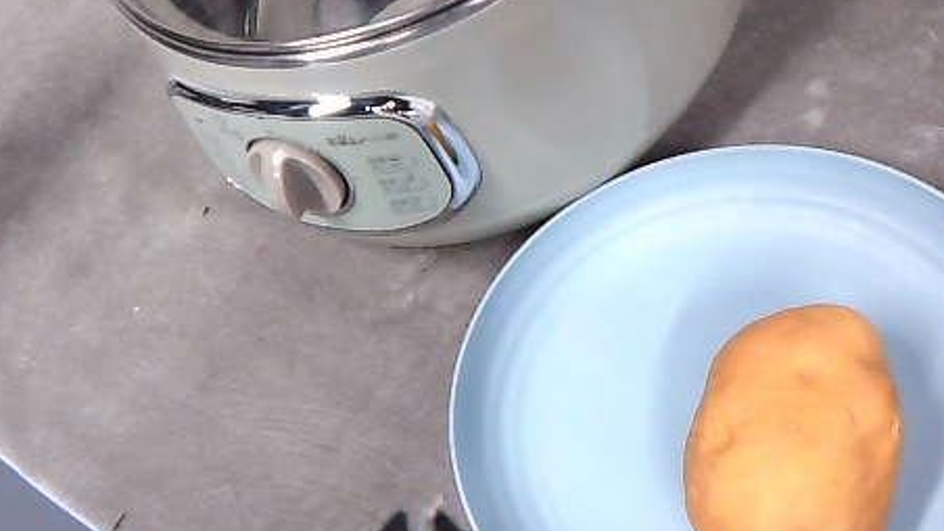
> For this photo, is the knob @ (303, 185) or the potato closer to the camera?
The potato.
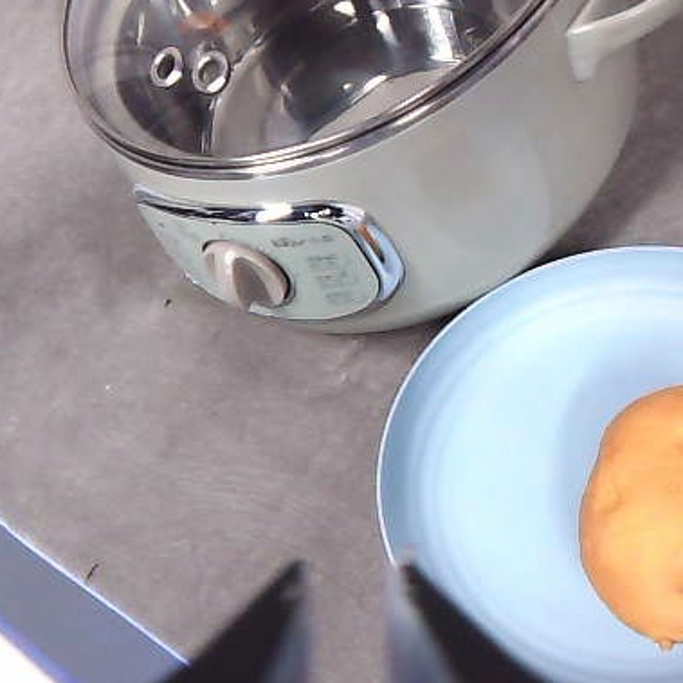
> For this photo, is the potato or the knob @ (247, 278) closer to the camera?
The potato.
